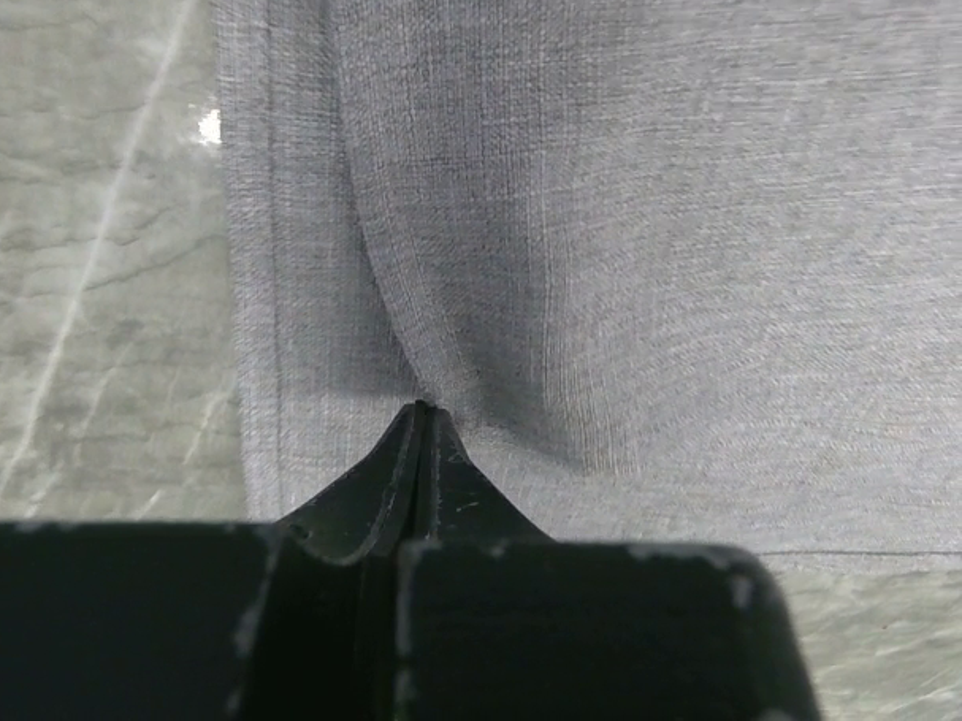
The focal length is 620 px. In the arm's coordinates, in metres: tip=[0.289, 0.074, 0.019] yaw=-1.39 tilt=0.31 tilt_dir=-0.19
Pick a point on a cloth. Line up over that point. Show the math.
Cloth: pixel (625, 213)
Where the gripper would land: (424, 385)
Offset right in the image ~ 0.045 m
Offset up in the image ~ 0.047 m
Image right, in the arm's axes = (cos(yaw), sin(yaw)) = (cos(-1.39), sin(-1.39)) = (0.180, -0.984)
Image up, in the arm's axes = (-sin(yaw), cos(yaw)) = (0.984, 0.180)
Move = offset right * image right + offset up * image up = 0.045 * (0.180, -0.984) + 0.047 * (0.984, 0.180) = (0.054, -0.036) m
New position = tip + move = (0.289, 0.074) + (0.054, -0.036) = (0.343, 0.038) m
Distance to move = sqrt(0.054**2 + (-0.036)**2) = 0.065 m
Lined up before the move (within 0.02 m)? 0.065 >= 0.02, so no
